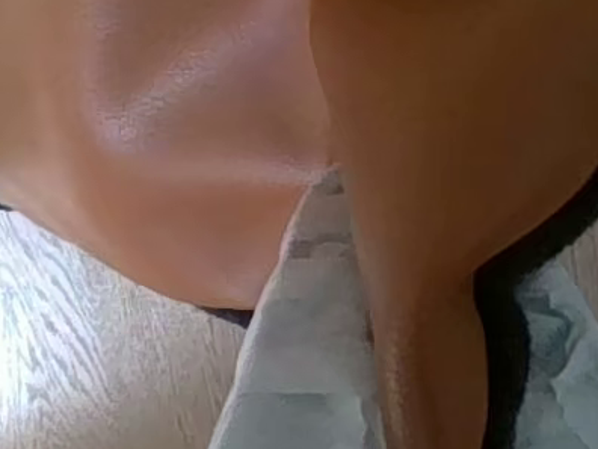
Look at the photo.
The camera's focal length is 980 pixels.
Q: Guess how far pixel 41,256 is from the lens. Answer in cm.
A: 66.7 cm
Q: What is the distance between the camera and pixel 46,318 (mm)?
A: 687 mm
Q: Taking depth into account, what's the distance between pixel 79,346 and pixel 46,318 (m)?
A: 0.038 m
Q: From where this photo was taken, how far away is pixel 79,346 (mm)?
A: 668 mm
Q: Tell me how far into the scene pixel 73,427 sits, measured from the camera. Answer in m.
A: 0.719 m
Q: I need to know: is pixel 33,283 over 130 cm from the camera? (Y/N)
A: N
